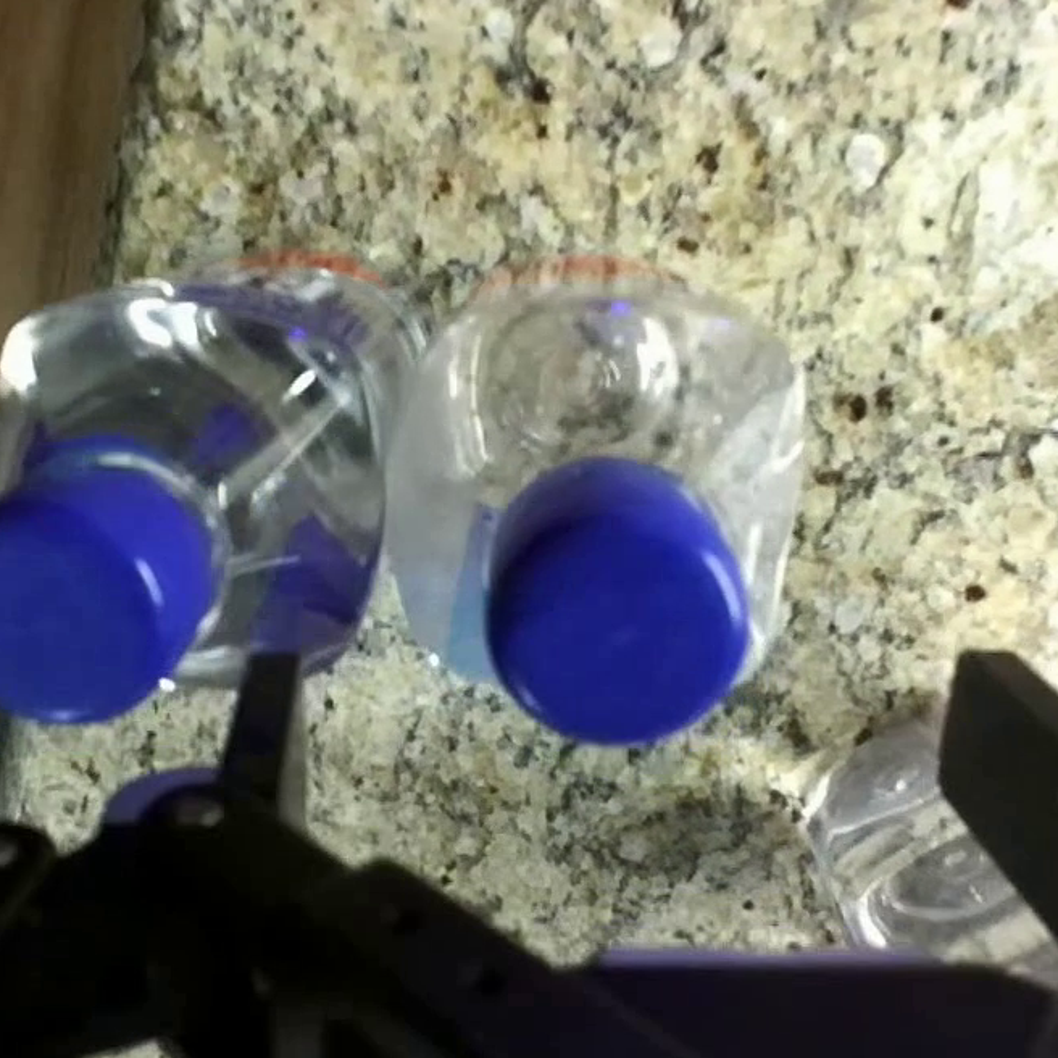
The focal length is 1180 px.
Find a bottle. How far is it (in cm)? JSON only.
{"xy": [594, 462], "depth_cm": 14.7}
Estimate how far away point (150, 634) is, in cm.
13.9
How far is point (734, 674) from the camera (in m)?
0.13
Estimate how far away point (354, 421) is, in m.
0.18
